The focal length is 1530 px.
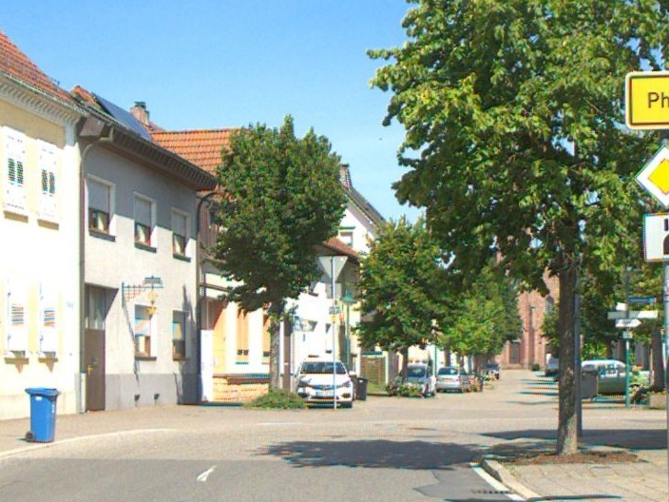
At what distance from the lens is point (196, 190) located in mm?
50200

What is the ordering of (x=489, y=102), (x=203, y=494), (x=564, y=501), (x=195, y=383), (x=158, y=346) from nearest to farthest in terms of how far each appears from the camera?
(x=564, y=501) → (x=203, y=494) → (x=489, y=102) → (x=158, y=346) → (x=195, y=383)

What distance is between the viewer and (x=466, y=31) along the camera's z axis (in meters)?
23.2

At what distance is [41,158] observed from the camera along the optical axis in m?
36.4

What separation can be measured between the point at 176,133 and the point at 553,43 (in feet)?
122

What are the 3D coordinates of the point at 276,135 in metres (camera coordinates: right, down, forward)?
(-1.77, -3.33, 46.80)

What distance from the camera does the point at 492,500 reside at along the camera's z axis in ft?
55.9

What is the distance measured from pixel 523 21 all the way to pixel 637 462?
579 centimetres

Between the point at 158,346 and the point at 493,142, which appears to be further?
the point at 158,346

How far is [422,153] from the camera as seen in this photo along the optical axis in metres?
20.4

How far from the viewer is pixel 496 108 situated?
2177 centimetres

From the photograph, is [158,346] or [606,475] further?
[158,346]

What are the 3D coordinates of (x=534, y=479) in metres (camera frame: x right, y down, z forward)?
(2.51, 2.73, 19.16)

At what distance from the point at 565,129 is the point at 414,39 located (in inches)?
200

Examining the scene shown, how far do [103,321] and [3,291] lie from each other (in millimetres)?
8005

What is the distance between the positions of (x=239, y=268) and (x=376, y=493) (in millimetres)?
27933

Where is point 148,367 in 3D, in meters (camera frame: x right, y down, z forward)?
(-5.37, 3.19, 44.13)

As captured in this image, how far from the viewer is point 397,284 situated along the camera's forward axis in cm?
7477

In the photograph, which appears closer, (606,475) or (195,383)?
(606,475)

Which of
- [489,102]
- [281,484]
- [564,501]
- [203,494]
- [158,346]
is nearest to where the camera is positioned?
[564,501]

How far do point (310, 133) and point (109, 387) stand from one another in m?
9.82

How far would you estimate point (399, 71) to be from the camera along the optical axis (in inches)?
850

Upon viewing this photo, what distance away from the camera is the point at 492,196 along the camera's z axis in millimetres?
20291
